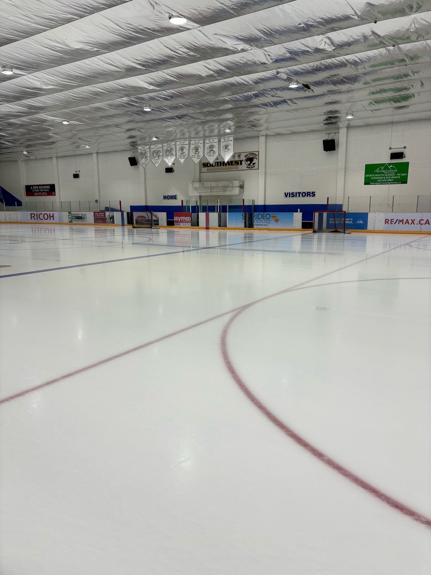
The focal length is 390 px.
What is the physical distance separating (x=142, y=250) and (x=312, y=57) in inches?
263

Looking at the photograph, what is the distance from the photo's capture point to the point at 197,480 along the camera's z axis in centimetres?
129

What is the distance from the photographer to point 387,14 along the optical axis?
7867 millimetres

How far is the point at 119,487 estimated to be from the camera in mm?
1262

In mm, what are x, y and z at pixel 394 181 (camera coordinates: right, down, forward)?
(8408, -4969, 18094)

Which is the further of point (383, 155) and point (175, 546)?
point (383, 155)

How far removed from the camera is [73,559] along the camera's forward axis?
1.00 meters

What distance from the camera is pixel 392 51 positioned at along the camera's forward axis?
9.84m

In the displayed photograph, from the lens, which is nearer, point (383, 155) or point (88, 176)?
point (383, 155)

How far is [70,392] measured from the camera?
1935 mm

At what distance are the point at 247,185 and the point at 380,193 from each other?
7.19 meters

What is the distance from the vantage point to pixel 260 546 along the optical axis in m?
1.04

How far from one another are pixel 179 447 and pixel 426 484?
0.87m

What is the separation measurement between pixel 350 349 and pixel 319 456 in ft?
4.22

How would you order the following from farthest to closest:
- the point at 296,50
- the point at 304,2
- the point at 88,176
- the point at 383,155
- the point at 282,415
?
the point at 88,176 → the point at 383,155 → the point at 296,50 → the point at 304,2 → the point at 282,415

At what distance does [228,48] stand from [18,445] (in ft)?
34.1

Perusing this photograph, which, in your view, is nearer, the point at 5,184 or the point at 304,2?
the point at 304,2

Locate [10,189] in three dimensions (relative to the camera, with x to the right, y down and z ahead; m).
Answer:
(-17.35, -8.33, 32.62)

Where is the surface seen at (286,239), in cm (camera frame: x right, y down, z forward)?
(234, -158, 1281)

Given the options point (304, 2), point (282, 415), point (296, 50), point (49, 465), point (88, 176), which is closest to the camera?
point (49, 465)

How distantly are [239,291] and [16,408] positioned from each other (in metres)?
2.88

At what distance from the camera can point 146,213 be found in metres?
23.1

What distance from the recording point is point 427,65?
428 inches
